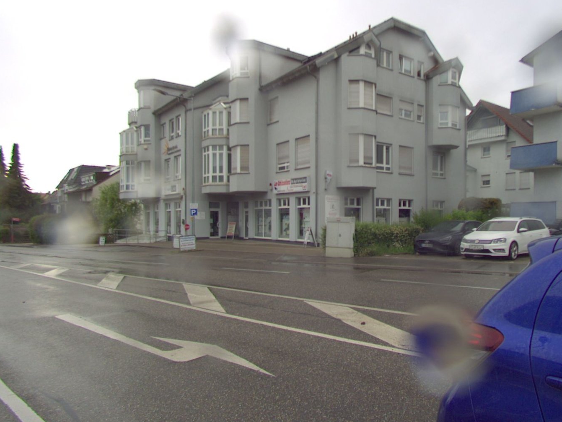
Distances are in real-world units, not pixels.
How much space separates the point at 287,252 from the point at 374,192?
23.5 ft

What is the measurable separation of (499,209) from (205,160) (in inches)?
754

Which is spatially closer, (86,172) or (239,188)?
(239,188)

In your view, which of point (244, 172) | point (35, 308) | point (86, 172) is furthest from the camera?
point (86, 172)

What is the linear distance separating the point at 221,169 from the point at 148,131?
11.1m

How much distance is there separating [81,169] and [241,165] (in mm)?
58131

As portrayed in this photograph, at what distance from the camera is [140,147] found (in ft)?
112

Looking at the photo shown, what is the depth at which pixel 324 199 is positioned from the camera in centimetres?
2203

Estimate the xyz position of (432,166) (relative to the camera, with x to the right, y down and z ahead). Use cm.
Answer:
(1005, -288, 2711)

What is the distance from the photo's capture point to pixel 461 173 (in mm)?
28972

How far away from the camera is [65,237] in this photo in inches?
1541

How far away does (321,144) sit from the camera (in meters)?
22.0

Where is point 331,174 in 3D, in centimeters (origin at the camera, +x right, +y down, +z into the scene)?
(271, -189, 2214)

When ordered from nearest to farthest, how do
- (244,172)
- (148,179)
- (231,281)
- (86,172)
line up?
(231,281) → (244,172) → (148,179) → (86,172)

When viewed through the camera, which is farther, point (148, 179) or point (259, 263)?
point (148, 179)

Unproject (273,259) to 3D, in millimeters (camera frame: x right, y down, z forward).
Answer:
(-295, 1936, 17200)

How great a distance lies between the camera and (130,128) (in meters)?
36.6

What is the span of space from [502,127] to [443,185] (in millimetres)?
13518

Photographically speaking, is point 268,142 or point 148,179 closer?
point 268,142

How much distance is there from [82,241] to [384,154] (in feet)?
95.8

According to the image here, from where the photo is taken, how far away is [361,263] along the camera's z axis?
1648 centimetres

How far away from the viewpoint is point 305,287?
31.0ft

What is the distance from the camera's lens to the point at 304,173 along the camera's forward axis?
75.5 ft
